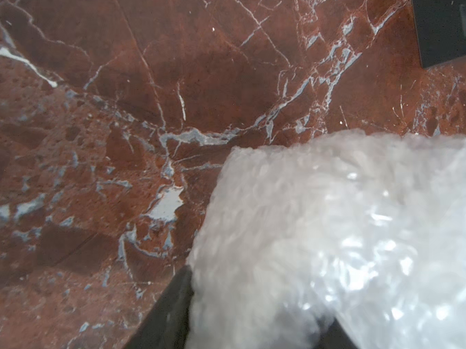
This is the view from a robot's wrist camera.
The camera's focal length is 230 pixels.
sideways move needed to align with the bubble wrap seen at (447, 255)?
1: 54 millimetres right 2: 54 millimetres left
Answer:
1
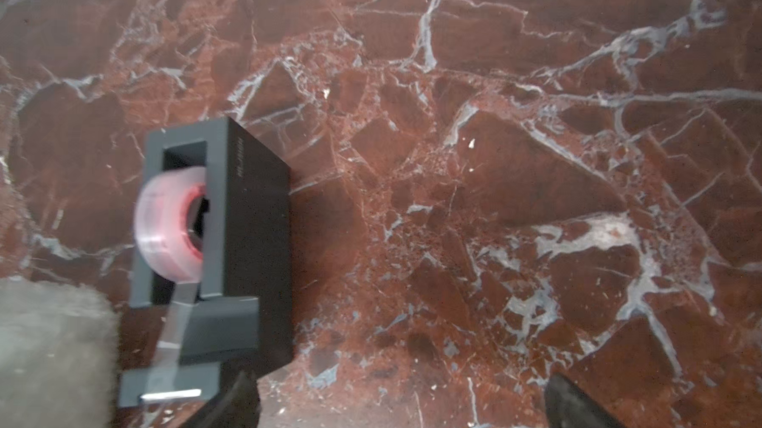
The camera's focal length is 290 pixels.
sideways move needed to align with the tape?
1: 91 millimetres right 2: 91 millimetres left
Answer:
2
